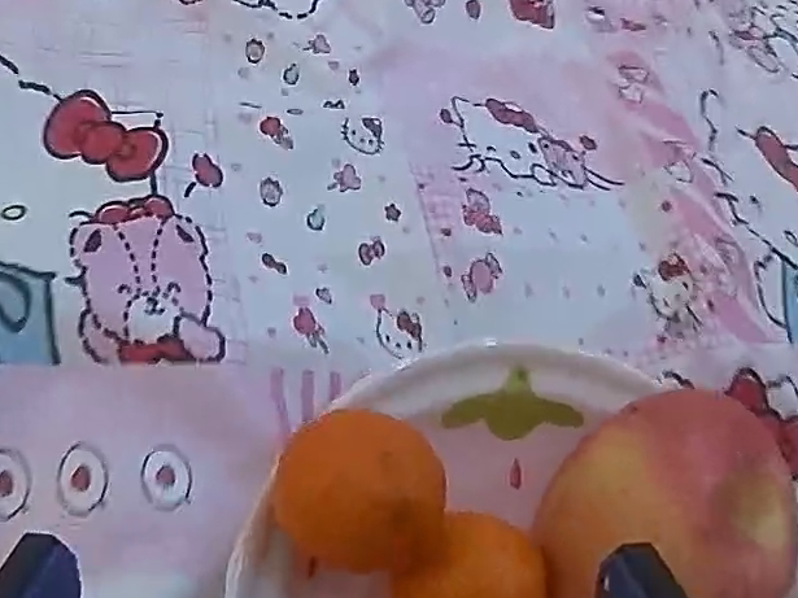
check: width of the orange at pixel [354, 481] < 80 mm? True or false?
true

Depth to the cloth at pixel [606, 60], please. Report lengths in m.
0.357 m

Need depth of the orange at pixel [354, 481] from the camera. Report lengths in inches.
7.4 in

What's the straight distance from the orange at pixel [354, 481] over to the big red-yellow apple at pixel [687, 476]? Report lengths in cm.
8.6 cm

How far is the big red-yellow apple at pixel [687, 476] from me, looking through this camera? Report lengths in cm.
18.9 cm

